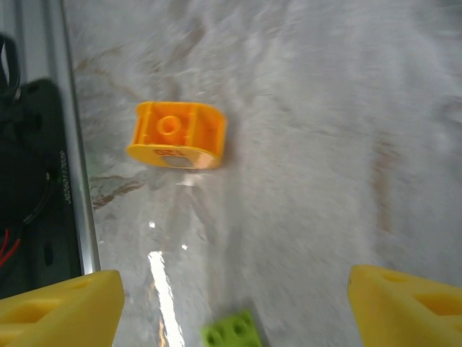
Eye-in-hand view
In the actual world, the green lego at (234,334) is how far from the orange lego at (177,135)?
About 121 millimeters
Is the orange lego at (177,135) more than 100 millimeters wide, edge to edge?
No
